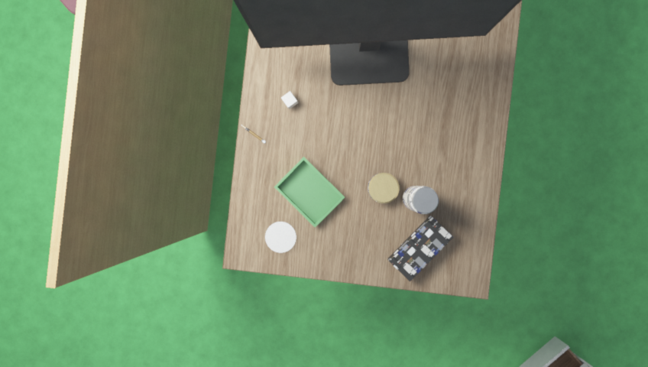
Question: If you measured from the camera, would the monitor at (368, 30) or the tray at (309, 192) be closer?
Answer: The monitor.

Question: Tell which is farther away: the surface at (384, 297) or the can at (383, 188).
Answer: The surface at (384, 297).

Question: How far does the camera sit from the block at (289, 100) (m)?
Answer: About 1.28 metres.

Question: what's the real distance the can at (383, 188) to the monitor at (368, 30)
Answer in m.
Answer: About 0.42 metres.

